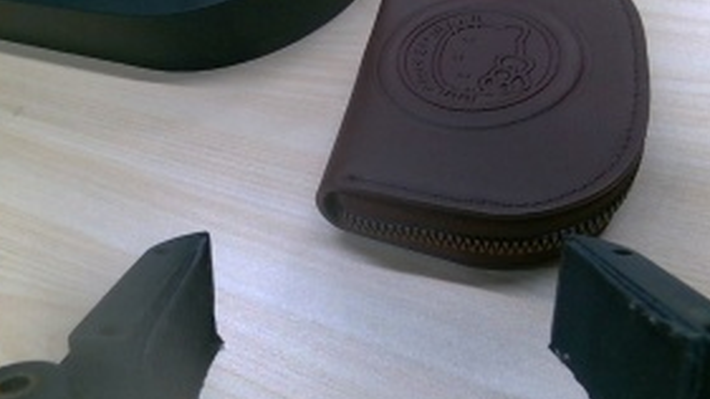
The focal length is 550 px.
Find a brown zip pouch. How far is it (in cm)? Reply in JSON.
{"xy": [486, 157], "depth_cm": 14.6}
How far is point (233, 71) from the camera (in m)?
0.229
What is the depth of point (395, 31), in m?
0.182
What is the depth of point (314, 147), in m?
0.197
